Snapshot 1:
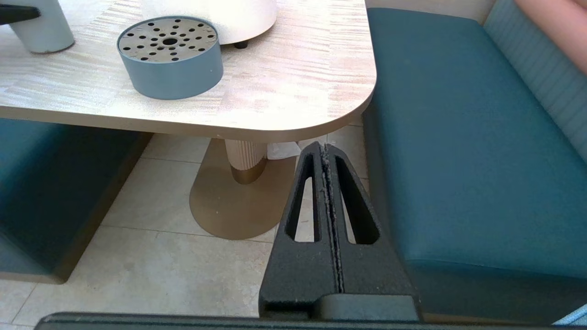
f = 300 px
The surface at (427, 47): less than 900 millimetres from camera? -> no
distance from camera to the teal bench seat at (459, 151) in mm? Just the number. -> 762
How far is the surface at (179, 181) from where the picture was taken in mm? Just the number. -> 1219
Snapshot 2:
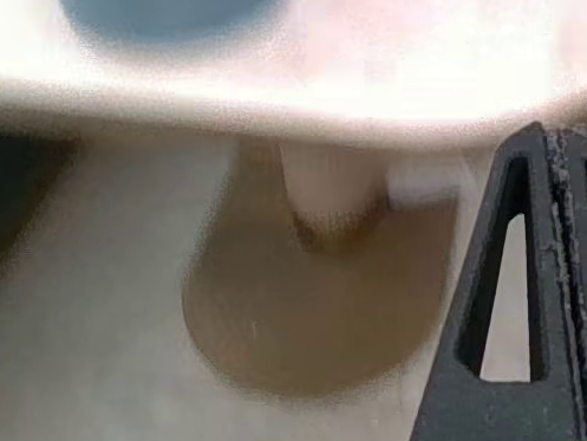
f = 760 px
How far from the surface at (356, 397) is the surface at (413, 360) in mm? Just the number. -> 101
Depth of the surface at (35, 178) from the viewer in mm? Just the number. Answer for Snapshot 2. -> 1324
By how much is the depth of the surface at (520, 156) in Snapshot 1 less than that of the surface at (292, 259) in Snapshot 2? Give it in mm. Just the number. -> 504
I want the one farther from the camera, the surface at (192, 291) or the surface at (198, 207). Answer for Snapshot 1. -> surface at (198, 207)
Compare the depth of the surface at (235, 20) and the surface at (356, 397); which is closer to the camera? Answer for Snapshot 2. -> surface at (235, 20)
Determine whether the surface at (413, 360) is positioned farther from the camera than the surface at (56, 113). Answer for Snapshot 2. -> yes
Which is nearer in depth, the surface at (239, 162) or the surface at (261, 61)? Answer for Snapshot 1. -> surface at (261, 61)
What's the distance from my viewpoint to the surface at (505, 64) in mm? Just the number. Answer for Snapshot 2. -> 377
